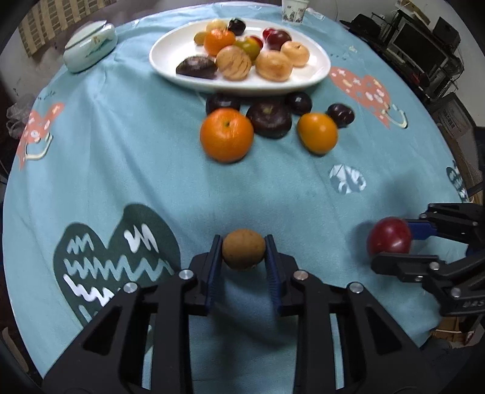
[request] From where this photo was taken, how far away is the bench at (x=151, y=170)?
A: 0.150 m
B: 0.302 m
[reply] A
[request] To grasp the small brown fruit, what opening width is needed?
[reply] 0.027 m
[request] How do the small brown fruit and the crowded white plate compare, which is closer to the camera?
A: the small brown fruit
B: the crowded white plate
[reply] A
